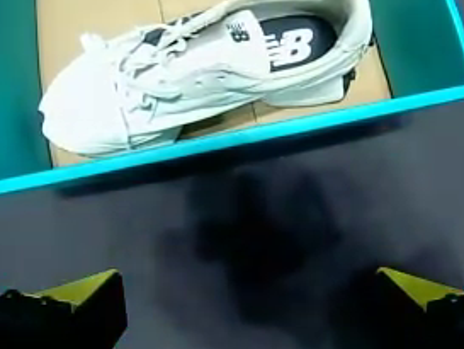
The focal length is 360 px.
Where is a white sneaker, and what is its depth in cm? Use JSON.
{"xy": [206, 70], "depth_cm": 23.0}
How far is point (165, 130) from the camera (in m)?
0.282
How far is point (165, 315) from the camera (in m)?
0.328
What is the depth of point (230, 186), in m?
0.340
